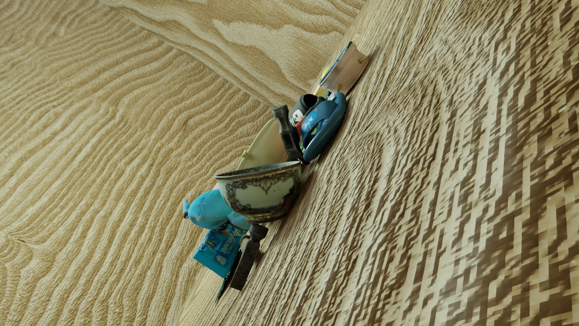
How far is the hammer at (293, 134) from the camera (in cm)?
92.9
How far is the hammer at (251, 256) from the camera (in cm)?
88.9
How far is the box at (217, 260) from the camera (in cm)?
107.6
